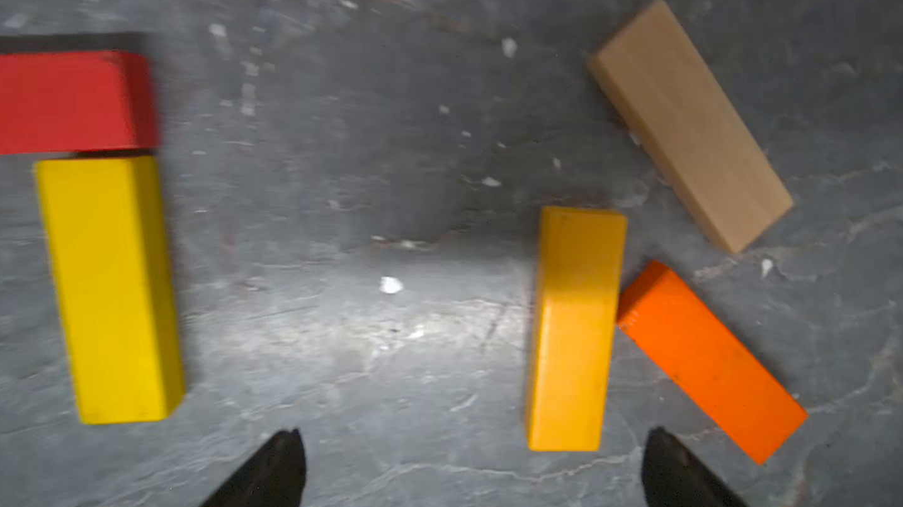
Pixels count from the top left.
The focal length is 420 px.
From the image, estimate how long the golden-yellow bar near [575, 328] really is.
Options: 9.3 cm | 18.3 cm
9.3 cm
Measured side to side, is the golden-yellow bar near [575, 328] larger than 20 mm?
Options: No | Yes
Yes
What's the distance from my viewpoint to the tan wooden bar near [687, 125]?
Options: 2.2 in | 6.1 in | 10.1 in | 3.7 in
6.1 in
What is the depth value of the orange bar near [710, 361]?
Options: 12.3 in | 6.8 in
6.8 in
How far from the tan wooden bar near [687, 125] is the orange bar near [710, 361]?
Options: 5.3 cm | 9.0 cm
9.0 cm
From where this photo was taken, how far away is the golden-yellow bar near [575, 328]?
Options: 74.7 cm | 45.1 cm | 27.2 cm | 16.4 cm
16.4 cm
